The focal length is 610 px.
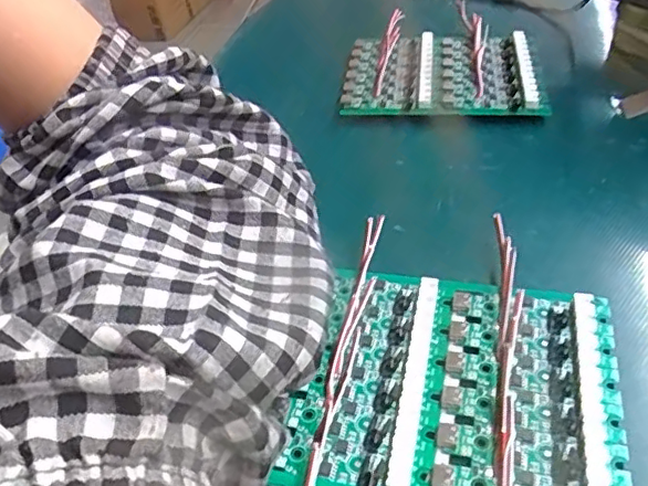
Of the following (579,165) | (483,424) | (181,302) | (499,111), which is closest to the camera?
(181,302)

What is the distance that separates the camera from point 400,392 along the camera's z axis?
23.0 centimetres

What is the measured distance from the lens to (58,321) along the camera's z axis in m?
0.153

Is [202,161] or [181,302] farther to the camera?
[202,161]

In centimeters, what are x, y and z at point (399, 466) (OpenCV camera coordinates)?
(2.6, 7.7, 21.0)

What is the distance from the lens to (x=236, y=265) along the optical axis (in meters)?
0.214

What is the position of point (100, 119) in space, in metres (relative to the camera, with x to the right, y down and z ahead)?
(-0.087, -0.048, 0.237)

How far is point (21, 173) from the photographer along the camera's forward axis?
24.2cm

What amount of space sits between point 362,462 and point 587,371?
0.294ft

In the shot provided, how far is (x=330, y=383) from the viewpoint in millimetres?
239

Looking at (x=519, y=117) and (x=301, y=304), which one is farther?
(x=519, y=117)

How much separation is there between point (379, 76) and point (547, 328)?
0.714 ft

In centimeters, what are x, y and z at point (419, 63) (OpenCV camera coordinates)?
(6.4, -11.9, 40.8)

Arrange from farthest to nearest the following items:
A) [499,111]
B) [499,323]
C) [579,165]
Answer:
[499,111], [579,165], [499,323]

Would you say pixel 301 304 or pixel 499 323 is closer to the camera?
pixel 301 304

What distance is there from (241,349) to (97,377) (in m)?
0.040

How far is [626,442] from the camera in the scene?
21.0 cm

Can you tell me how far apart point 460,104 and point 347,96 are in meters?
0.071

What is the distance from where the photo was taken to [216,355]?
162mm

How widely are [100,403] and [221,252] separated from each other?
0.083 m

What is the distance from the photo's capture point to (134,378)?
5.61 inches

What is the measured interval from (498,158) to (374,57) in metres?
0.128

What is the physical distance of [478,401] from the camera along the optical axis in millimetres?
228
